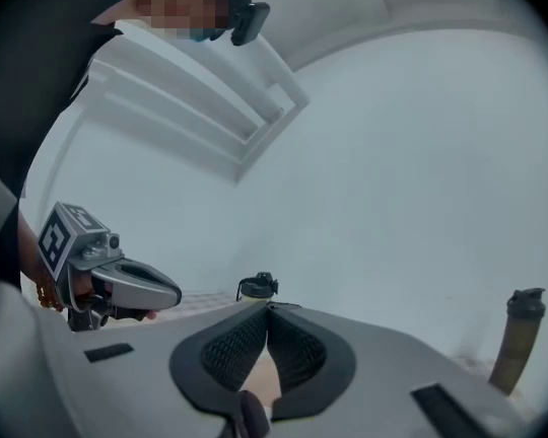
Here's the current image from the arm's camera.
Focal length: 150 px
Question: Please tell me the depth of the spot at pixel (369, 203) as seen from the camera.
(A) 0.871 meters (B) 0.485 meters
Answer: B

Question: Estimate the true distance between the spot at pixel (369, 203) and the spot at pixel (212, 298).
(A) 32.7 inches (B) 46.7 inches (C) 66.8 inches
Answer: A

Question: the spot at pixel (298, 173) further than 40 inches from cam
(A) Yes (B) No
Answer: B

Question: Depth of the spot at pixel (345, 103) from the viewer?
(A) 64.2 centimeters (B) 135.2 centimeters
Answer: A

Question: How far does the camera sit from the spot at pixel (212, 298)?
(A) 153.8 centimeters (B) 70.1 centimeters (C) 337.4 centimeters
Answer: B

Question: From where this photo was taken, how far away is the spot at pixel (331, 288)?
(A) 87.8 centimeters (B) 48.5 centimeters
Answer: B

